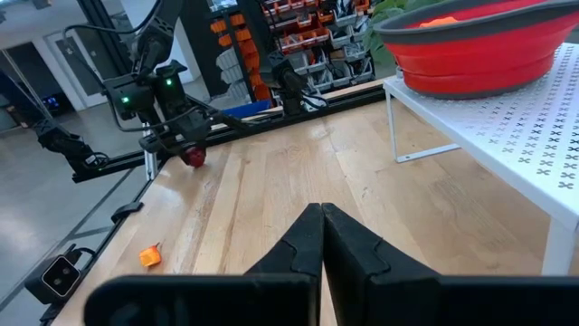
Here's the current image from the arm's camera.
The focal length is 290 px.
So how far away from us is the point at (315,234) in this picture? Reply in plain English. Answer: That's 7.8 centimeters.
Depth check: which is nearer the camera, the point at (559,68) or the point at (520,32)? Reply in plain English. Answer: The point at (520,32) is closest.
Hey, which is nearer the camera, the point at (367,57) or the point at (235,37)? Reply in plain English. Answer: The point at (367,57), I think.
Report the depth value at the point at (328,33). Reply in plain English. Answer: Close to 220.4 centimeters.
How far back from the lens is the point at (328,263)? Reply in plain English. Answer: It's 8.8 centimeters away.
